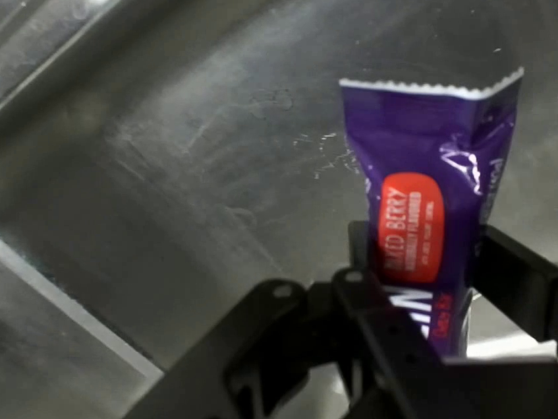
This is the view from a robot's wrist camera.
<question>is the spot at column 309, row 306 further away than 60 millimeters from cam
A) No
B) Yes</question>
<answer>B) Yes</answer>
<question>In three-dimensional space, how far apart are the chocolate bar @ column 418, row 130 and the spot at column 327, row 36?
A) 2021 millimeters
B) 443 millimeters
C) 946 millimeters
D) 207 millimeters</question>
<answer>D) 207 millimeters</answer>
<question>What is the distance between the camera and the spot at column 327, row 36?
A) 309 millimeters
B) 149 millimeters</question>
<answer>A) 309 millimeters</answer>
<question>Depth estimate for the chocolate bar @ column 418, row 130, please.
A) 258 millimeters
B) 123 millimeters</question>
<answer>B) 123 millimeters</answer>
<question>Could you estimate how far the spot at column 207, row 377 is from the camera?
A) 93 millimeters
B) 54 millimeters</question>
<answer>A) 93 millimeters</answer>
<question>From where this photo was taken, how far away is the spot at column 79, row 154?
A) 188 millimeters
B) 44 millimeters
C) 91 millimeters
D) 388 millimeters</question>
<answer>D) 388 millimeters</answer>
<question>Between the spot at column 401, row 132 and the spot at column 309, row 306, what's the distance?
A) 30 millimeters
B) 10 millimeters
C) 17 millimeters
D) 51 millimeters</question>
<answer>D) 51 millimeters</answer>
